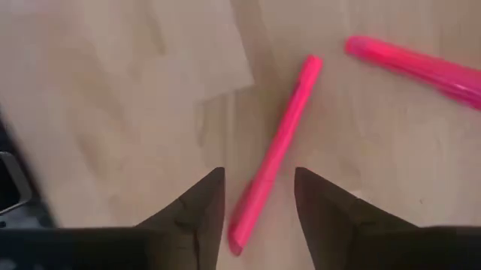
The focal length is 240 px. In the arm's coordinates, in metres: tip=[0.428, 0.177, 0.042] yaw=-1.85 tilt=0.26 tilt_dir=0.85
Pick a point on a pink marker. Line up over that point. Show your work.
Pink marker: at (275, 153)
Where the gripper would land: (271, 151)
Gap right in the picture ≈ 0.002 m
Gap up in the picture ≈ -0.001 m
Picture right, in the arm's axes = (cos(yaw), sin(yaw)) = (cos(-1.85), sin(-1.85)) = (-0.276, -0.961)
Picture up, in the arm's axes = (-sin(yaw), cos(yaw)) = (0.961, -0.276)
Move = gap right · picture right + gap up · picture up = 0.002 · (-0.276, -0.961) + (-0.001) · (0.961, -0.276) = (-0.002, -0.002) m
Target = tip + move = (0.428, 0.177) + (-0.002, -0.002) = (0.426, 0.175) m
Length of the move = √((-0.002)² + (-0.002)²) = 0.003 m
Lined up before moving (within 0.02 m)? 0.003 < 0.02, so yes
